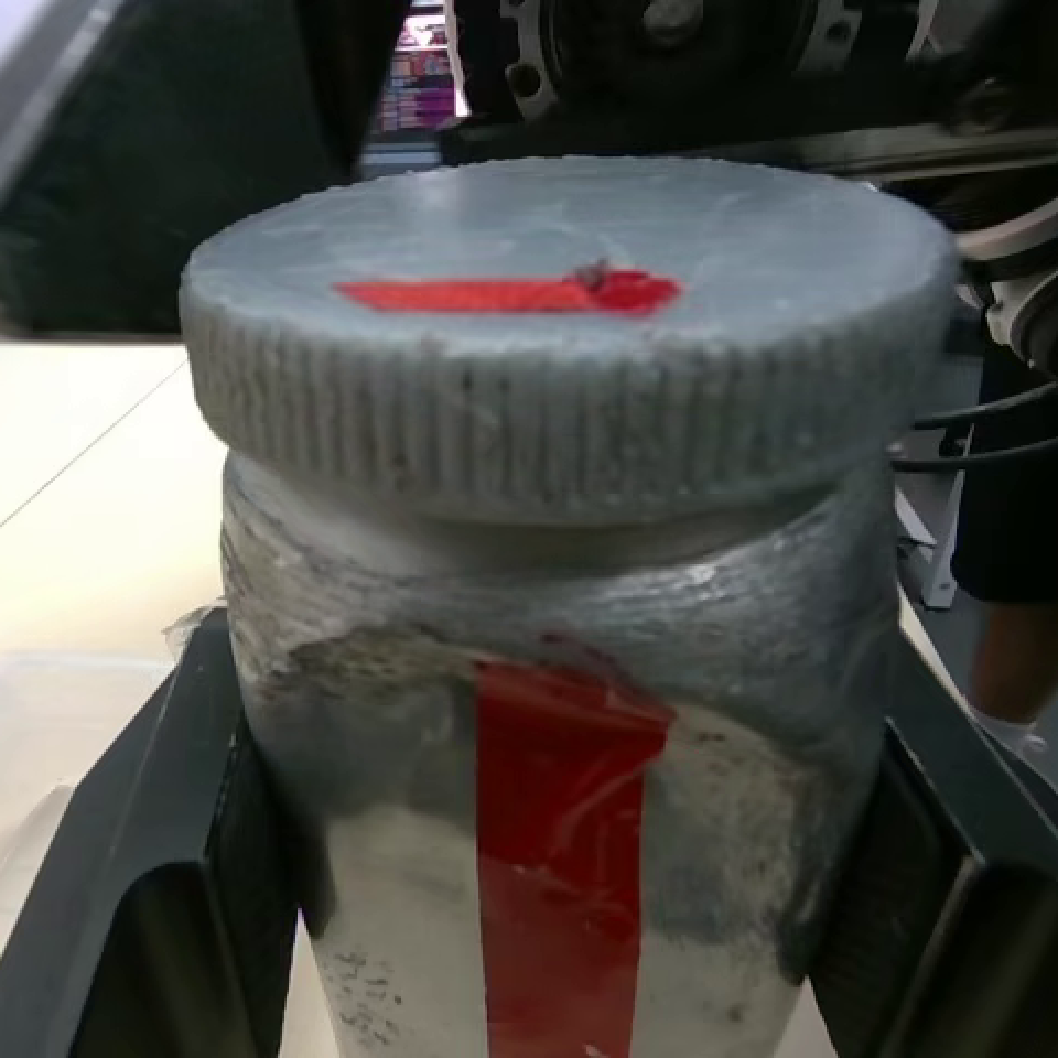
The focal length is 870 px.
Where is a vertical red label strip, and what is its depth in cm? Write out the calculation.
Position in the image: (569, 937)
Edges: (479, 860), (638, 860)
Apparent size = 638 - 479 = 159 px
Real size ≈ 1.1 cm
Depth = focal length * real size / apparent size = 870 * 1.1 / 159 = 6.0 cm
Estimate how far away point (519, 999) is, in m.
0.068
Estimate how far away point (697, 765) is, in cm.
5.6
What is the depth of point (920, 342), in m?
0.053
